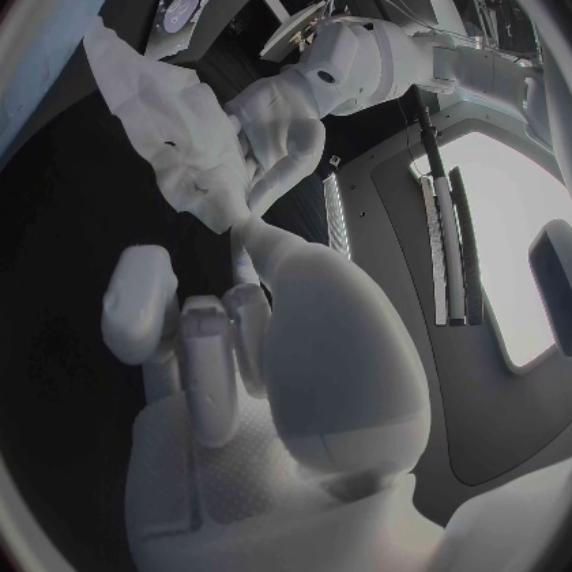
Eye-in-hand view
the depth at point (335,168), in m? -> About 2.776 m from the camera.
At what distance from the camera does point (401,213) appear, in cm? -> Its depth is about 167.6 cm.
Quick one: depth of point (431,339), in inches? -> Close to 43.9 in.
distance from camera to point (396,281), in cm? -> It's roughly 147.1 cm from the lens.
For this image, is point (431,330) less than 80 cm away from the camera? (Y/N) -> N.
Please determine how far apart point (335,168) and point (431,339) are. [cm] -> Somewhere around 256.1 cm.
